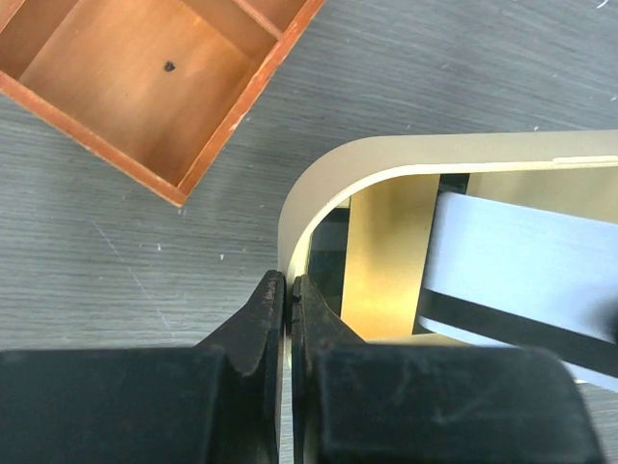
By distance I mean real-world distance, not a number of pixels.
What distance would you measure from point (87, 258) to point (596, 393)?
0.435 metres

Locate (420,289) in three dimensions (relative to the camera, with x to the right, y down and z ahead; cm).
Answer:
(4.9, 2.6, 18.7)

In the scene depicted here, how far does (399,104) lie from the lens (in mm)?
268

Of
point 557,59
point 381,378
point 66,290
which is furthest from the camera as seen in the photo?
point 557,59

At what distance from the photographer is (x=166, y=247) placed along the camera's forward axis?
223 millimetres

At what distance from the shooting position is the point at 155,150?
212 mm

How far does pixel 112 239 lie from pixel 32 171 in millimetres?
49

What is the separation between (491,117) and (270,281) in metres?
0.239

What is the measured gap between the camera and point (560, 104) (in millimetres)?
323

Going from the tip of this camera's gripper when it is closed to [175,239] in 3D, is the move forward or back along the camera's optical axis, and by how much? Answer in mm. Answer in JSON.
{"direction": "forward", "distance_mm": 75}

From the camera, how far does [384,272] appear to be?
179 millimetres

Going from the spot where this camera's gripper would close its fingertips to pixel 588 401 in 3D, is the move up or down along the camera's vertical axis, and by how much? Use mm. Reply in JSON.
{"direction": "down", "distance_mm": 134}

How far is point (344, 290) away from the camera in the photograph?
17.9 centimetres

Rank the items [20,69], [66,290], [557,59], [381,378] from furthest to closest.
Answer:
[557,59], [66,290], [20,69], [381,378]

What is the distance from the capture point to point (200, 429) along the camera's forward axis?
1.22 inches

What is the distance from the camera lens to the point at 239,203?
23.6 centimetres

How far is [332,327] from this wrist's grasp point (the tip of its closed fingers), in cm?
5.5

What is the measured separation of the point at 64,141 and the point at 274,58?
0.361 feet

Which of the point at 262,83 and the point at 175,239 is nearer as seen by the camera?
the point at 262,83

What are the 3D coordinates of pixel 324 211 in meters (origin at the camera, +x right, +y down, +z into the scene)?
(0.004, -0.006, 0.121)

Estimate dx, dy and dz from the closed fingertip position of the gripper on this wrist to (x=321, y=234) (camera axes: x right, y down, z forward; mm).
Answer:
(13, -18, 15)

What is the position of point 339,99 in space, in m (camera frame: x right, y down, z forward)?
(0.018, -0.080, 0.252)

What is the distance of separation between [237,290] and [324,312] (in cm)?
14.3

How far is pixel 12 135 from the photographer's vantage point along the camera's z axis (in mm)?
189

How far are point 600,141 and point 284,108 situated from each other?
15.2cm

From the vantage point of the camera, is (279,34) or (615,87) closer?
(279,34)

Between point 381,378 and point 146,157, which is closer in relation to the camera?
point 381,378
